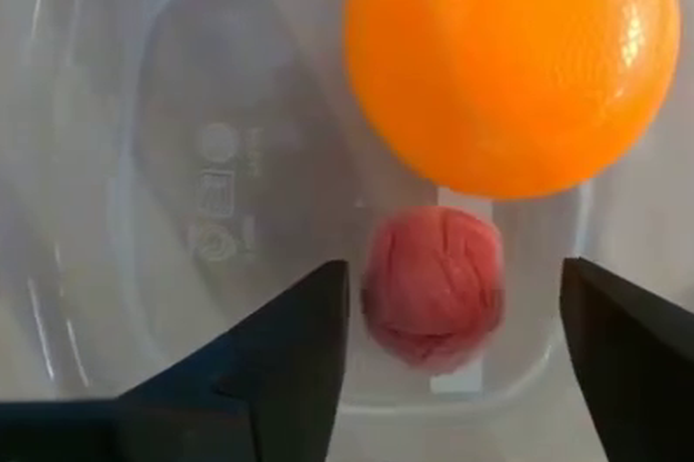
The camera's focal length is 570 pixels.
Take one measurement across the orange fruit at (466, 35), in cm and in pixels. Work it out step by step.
Actual span ≈ 5.1 cm
Edge pixels: (344, 35), (680, 35)
Apparent span = 680 - 344 = 336 px
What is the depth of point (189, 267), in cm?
13.0
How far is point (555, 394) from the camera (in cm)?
14.1
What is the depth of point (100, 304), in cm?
13.0
